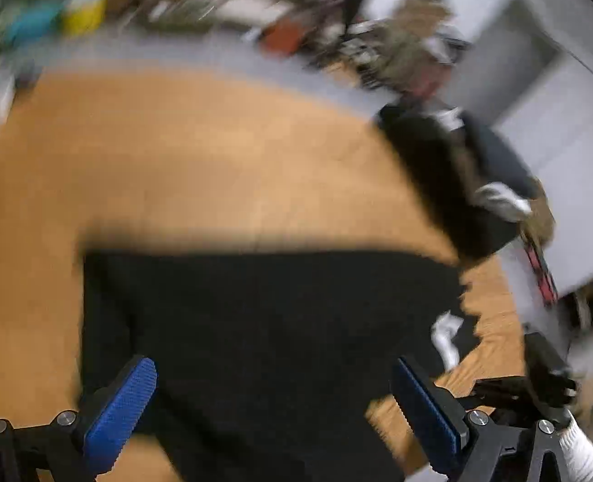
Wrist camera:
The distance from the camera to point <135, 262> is 23.3 cm.
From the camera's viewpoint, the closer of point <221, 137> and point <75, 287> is point <75, 287>.
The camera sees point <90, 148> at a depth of 27.6 cm.
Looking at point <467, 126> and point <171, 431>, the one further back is point <467, 126>.
